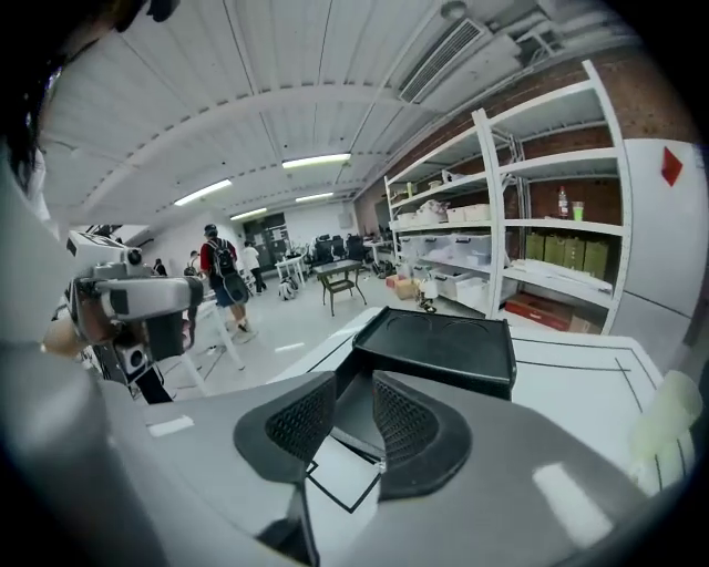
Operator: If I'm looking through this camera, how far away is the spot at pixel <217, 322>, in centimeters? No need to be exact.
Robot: 128 centimeters
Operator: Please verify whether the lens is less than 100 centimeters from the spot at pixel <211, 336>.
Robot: no
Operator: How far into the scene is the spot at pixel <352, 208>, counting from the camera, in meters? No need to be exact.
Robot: 5.02 meters
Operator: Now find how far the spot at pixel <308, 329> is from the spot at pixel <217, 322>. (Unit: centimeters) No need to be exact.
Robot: 110 centimeters
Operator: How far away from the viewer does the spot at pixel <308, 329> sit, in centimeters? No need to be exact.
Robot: 214 centimeters
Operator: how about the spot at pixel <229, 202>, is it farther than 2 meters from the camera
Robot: yes
